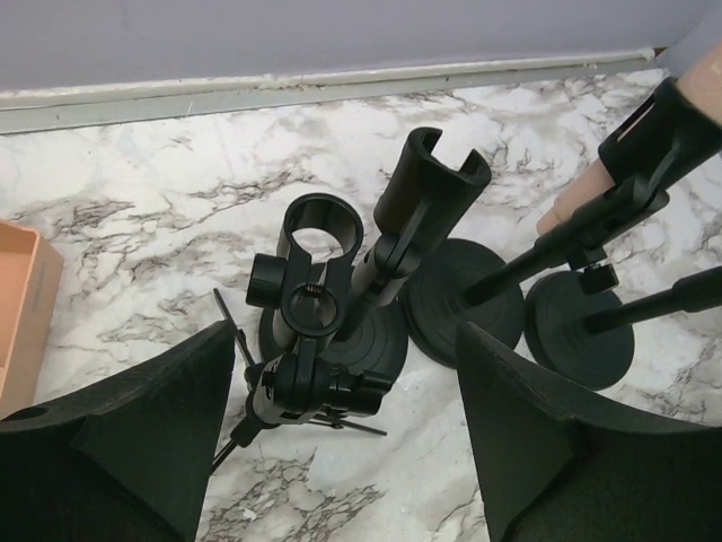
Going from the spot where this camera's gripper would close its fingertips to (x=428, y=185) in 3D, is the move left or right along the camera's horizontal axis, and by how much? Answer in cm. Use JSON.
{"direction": "right", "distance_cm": 3.3}

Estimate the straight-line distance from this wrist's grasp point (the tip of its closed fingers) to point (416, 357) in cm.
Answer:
21.4

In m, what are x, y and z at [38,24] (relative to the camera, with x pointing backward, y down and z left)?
(-0.298, -0.171, 0.222)

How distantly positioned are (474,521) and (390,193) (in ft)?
0.852

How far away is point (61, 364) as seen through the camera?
11.12 inches

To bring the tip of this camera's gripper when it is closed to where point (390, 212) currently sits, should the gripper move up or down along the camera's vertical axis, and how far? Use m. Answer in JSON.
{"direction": "up", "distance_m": 0.047}

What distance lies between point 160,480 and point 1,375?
209 mm

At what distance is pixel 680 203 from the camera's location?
0.503 m

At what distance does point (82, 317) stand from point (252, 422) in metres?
0.162

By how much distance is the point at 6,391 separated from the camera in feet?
0.781

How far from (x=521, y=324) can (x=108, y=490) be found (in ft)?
1.138

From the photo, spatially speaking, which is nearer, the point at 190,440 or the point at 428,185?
the point at 190,440

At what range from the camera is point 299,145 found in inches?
15.23

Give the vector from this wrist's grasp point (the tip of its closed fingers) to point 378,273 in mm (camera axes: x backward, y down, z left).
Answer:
(-39, -20, -13)

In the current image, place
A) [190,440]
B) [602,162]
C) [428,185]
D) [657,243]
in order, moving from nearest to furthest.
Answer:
[190,440], [428,185], [602,162], [657,243]

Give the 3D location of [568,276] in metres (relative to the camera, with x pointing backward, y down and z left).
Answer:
(-0.401, 0.000, -0.185)

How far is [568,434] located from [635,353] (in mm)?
416

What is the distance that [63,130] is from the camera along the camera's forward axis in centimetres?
33.4

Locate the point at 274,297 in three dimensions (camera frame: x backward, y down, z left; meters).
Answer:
(-0.142, 0.007, 0.029)

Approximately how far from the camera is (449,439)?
1.108 feet

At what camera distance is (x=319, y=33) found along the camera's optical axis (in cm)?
38.8

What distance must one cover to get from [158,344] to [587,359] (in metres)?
0.342

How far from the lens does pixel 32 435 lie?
2.31 inches

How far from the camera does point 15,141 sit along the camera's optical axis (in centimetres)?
32.1

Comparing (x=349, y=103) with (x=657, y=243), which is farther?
(x=657, y=243)

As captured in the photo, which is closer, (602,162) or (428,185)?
(428,185)

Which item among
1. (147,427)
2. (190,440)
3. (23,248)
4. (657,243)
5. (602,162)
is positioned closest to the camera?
(147,427)
